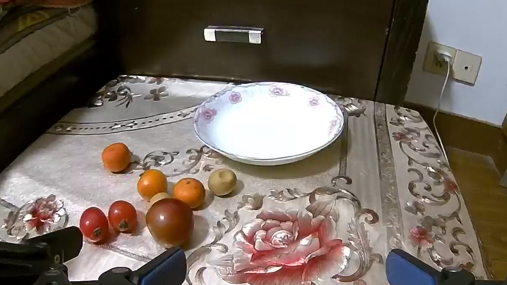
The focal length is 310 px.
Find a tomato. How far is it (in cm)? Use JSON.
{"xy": [123, 220], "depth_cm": 25.0}
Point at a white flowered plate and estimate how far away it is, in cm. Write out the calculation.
Location: (254, 123)
Edges: (193, 123), (343, 123)
Size in pixels = 343 - 193 = 150 px
Actual size ~ 17.7 cm
Distance = focal length * actual size / size in pixels = 310 * 17.7 / 150 = 36.6 cm
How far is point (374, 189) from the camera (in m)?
0.32
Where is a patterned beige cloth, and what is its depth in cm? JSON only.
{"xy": [382, 189], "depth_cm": 32.3}
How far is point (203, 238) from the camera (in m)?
0.27
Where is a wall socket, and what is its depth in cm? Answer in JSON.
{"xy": [466, 64], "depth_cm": 74.0}
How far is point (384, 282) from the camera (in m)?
0.23
